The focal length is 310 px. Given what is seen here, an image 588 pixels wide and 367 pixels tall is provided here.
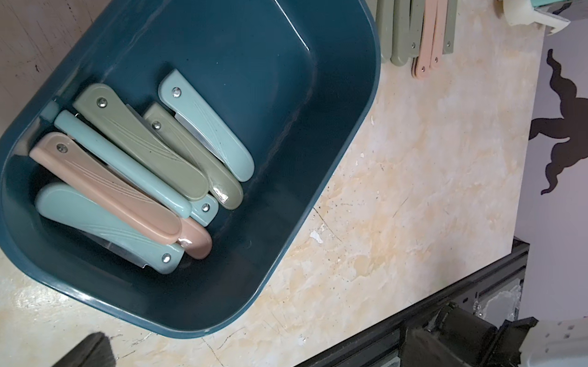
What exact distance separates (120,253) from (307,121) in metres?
0.18

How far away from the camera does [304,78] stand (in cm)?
27.7

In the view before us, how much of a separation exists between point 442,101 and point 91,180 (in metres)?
0.41

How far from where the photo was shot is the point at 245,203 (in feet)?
0.85

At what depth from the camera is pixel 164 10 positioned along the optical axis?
7.77 inches

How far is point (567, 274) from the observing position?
0.69 meters

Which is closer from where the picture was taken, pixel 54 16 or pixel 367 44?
pixel 54 16

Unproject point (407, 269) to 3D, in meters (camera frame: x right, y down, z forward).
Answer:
(0.150, 0.108, 0.450)

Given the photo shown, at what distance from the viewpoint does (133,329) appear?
224 millimetres

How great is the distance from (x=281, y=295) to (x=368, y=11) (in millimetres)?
242

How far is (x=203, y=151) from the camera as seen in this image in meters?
0.22

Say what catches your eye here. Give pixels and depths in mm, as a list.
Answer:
- storage box (239, 5): 229 mm

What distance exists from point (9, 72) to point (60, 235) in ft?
0.29

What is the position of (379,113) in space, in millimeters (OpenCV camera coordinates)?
(91, -72, 355)

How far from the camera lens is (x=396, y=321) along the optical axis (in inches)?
17.74

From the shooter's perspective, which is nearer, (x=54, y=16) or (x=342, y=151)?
(x=54, y=16)

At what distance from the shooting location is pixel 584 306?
67.9cm

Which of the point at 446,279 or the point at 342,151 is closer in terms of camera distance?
the point at 342,151
